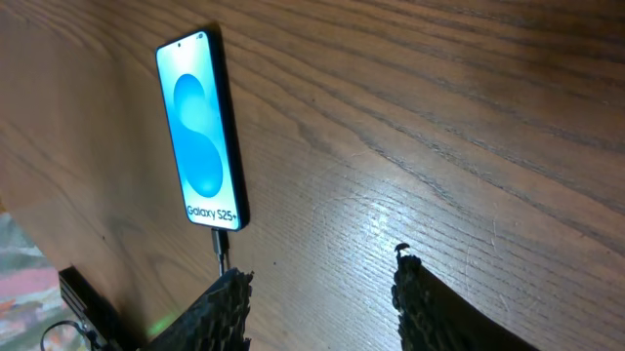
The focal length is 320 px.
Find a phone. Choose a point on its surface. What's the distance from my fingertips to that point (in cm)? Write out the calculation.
Where the fingertips would meet: pixel (309, 290), depth ≈ 9.5 cm
Phone: pixel (189, 58), depth ≈ 24.2 cm
Forward = object depth − fingertip depth = 24.2 − 9.5 = 14.7 cm
Right of the fingertips ≈ -9.1 cm
Down from the fingertips ≈ -12.4 cm
Straight-line distance = √(forward² + right² + down²) = √(14.7² + (-9.1)² + (-12.4)²) = 21.3 cm
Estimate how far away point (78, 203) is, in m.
0.460
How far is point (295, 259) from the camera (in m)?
0.239
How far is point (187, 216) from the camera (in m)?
0.295
